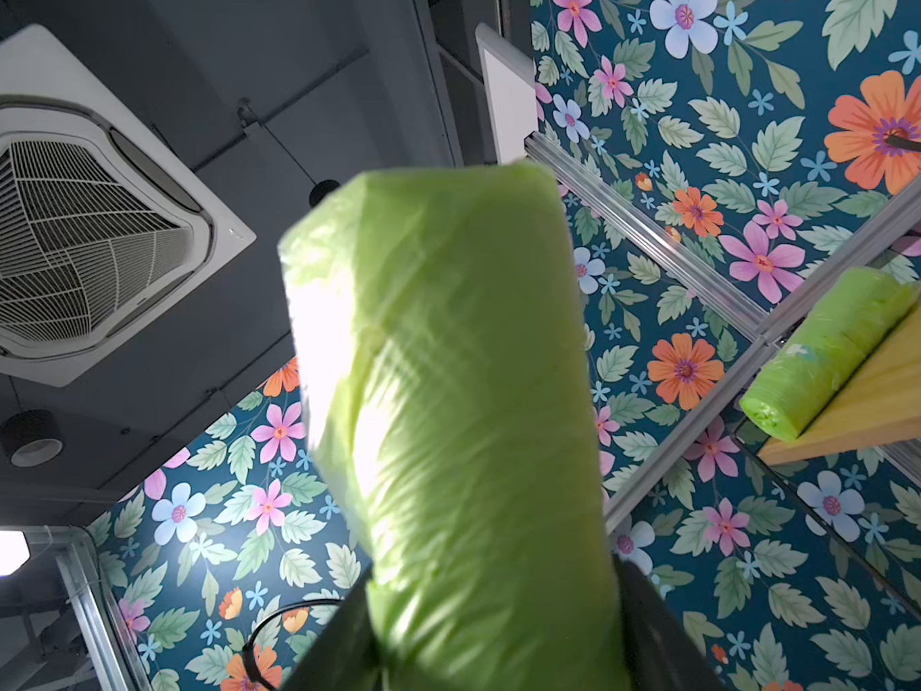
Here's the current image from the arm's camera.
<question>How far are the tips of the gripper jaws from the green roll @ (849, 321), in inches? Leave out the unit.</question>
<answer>13.6</answer>
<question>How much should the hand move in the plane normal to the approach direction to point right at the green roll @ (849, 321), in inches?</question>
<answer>right by 9.9, then down by 2.1</answer>
